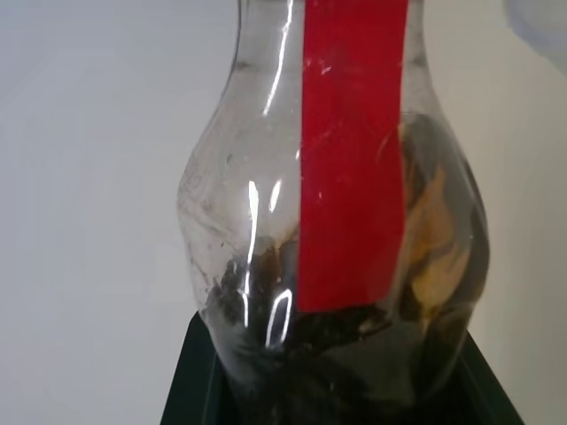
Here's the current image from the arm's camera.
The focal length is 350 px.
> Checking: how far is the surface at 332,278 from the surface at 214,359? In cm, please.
About 4cm
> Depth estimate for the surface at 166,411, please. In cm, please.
About 6cm
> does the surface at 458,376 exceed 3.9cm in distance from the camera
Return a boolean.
True
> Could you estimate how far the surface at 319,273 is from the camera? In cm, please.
About 10cm
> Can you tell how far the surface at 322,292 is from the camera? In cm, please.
About 8cm
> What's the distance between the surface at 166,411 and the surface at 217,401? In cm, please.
About 1cm
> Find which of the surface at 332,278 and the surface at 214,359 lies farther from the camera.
The surface at 332,278
